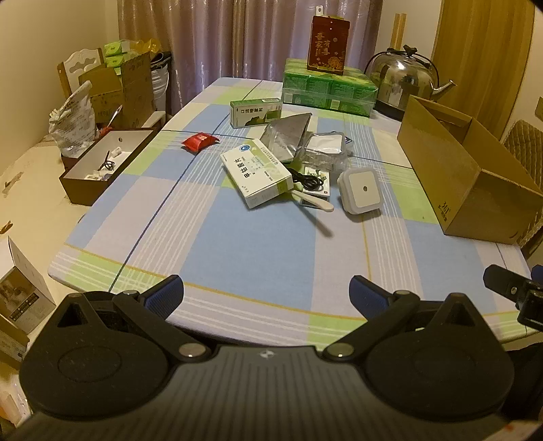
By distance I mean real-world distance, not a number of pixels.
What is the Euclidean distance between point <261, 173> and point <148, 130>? about 704 millimetres
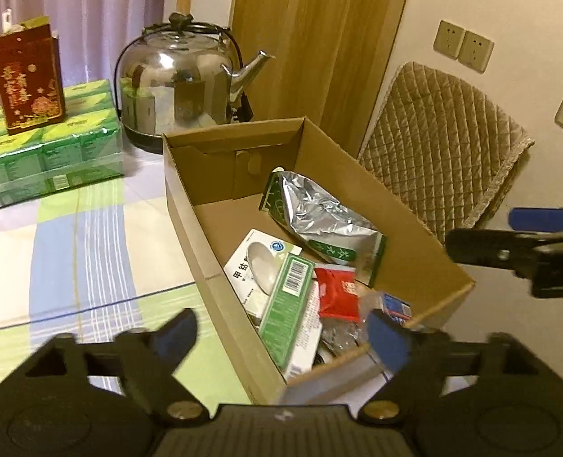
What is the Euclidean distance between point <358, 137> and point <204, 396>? about 910 millimetres
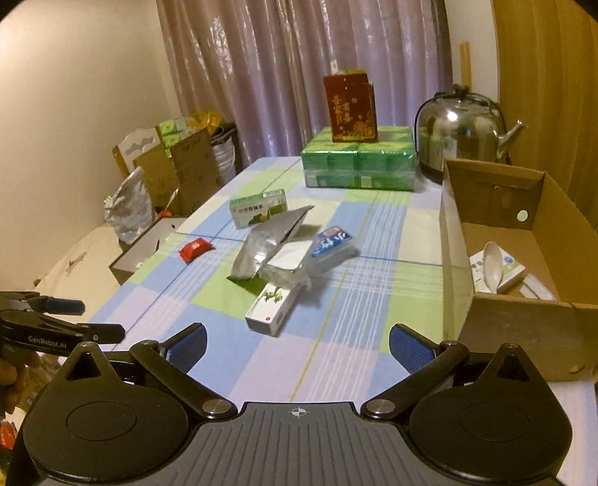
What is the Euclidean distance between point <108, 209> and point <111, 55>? about 1175 millimetres
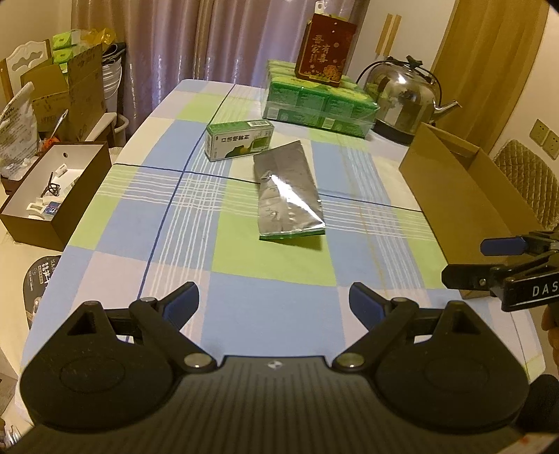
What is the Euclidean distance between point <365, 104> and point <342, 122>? about 69 millimetres
